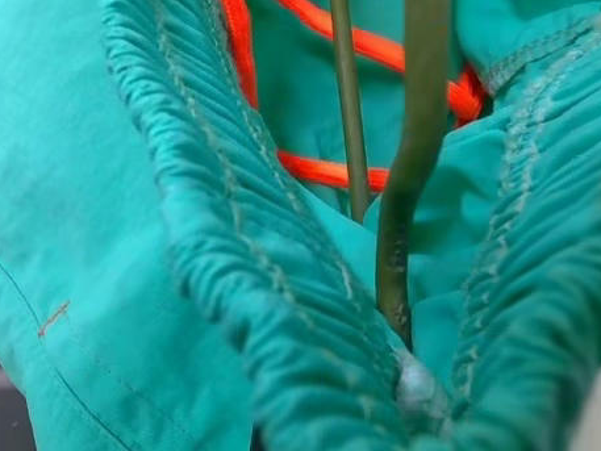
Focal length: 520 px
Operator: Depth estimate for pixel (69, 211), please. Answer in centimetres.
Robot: 12.2 cm
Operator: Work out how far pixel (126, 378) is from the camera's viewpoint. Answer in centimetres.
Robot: 10.9 cm
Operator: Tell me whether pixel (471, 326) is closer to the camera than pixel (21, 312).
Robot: yes
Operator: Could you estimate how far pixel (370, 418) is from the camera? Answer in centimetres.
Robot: 6.3 cm
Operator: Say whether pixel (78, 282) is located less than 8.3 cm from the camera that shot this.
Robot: no
